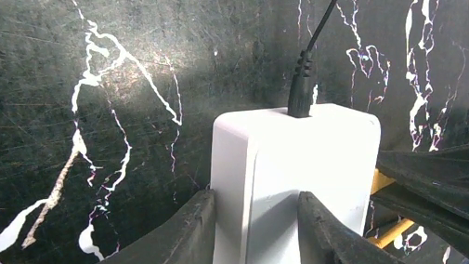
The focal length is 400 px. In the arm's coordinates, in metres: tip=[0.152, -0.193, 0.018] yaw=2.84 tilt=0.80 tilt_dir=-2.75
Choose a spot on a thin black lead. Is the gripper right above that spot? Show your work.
Thin black lead: at (303, 91)
Spot straight below the gripper: (255, 198)
Gap right in the image ≈ 0.023 m
Gap up in the image ≈ 0.037 m
Image right, in the arm's axes = (cos(yaw), sin(yaw)) = (cos(2.84), sin(2.84)) = (-0.955, 0.297)
Image up, in the arm's axes = (-sin(yaw), cos(yaw)) = (-0.297, -0.955)
Move = gap right * image right + gap up * image up = 0.023 * (-0.955, 0.297) + 0.037 * (-0.297, -0.955) = (-0.033, -0.029) m
Goal = tip + move = (0.152, -0.193) + (-0.033, -0.029) = (0.119, -0.222) m
Distance to move = sqrt((-0.033)^2 + (-0.029)^2) = 0.044 m
Lined up (within 0.02 m)? 0.044 >= 0.02, so no
